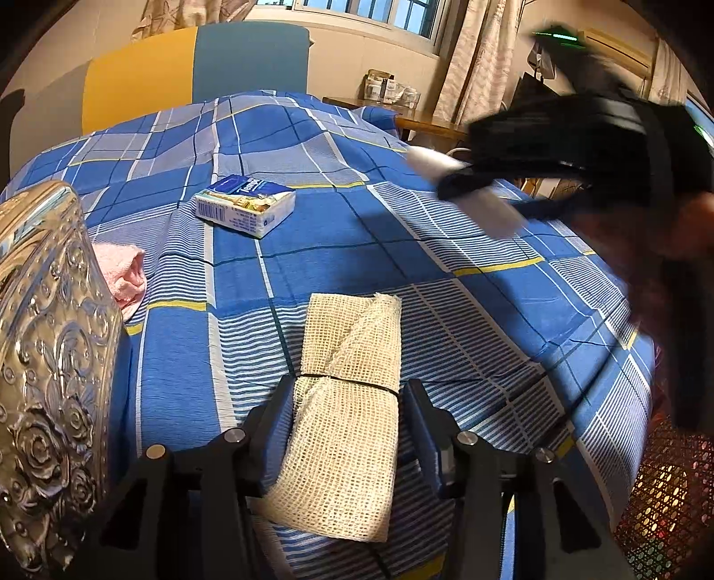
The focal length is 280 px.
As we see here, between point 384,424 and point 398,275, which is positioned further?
point 398,275

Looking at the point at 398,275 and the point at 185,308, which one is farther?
the point at 398,275

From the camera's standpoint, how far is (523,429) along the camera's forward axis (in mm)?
118

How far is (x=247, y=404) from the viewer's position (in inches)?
4.35

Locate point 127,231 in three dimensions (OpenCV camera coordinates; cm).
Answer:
(-20.1, -7.2, 17.8)

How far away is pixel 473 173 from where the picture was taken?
0.126 m

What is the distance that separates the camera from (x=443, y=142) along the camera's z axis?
843 mm

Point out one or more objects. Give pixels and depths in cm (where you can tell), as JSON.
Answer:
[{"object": "bed", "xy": [446, 250], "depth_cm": 22.9}, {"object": "mesh cloth roll", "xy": [346, 402]}]

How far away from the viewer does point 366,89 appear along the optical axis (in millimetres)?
978

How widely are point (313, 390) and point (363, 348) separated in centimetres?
2.6

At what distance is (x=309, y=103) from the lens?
1.534 feet

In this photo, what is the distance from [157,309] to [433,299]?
170mm

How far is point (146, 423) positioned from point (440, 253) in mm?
235

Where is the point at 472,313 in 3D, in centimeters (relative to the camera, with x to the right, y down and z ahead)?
(8.4, 0.1, 17.7)

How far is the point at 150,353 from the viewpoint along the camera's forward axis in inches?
4.02

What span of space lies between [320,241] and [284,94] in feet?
2.442

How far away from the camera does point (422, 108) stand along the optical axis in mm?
1187

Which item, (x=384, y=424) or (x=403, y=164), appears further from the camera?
(x=403, y=164)
